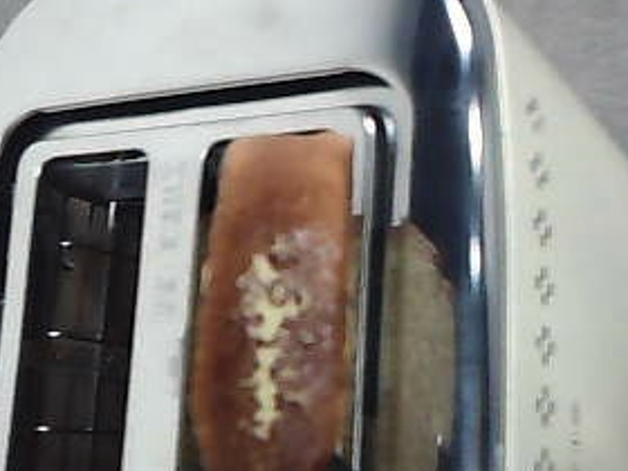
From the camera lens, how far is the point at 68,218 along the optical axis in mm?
277

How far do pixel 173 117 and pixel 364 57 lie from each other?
53 millimetres

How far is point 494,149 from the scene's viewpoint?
0.22 metres

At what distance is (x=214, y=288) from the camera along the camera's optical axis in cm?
11.6

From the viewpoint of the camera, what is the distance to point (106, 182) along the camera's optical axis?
27.0 cm

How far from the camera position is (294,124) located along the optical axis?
0.23 metres

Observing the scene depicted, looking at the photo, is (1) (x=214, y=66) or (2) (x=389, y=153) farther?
(1) (x=214, y=66)

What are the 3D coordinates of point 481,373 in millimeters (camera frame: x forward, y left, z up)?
(203, -33, -27)

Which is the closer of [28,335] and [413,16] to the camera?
[413,16]

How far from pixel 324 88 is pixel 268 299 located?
0.411 ft

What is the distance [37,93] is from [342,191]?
0.18 m

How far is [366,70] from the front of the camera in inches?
8.94

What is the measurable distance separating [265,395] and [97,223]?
0.17m

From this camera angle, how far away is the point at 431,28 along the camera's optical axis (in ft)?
0.73

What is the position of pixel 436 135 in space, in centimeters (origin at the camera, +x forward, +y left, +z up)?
(21.6, -2.6, 2.1)

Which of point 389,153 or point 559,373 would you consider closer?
point 389,153

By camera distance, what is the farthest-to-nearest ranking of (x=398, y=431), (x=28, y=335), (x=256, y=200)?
(x=28, y=335) > (x=398, y=431) > (x=256, y=200)

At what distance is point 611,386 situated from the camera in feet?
0.94

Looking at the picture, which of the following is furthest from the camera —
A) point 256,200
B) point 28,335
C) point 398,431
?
point 28,335

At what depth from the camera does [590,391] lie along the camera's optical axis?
0.26 meters

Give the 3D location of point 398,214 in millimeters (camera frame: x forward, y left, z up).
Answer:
(215, -18, 4)

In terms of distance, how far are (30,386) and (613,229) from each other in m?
0.17
